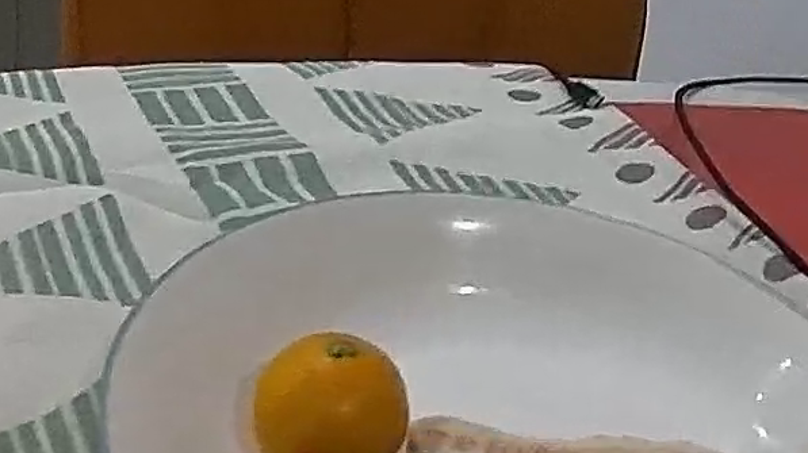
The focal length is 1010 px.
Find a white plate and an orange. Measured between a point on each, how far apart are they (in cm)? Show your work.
White plate: pixel (524, 318), depth ≈ 30.8 cm
Orange: pixel (329, 398), depth ≈ 23.4 cm
Offset across the image ≈ 4.9 cm
Depth offset = 30.8 - 23.4 = 7.4 cm
Straight-line distance = √(offset across the image² + depth offset²) = √(4.9² + 7.4²) = 8.9 cm
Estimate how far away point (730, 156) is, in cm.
51.9
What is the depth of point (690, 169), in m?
0.477
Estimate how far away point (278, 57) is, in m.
0.710
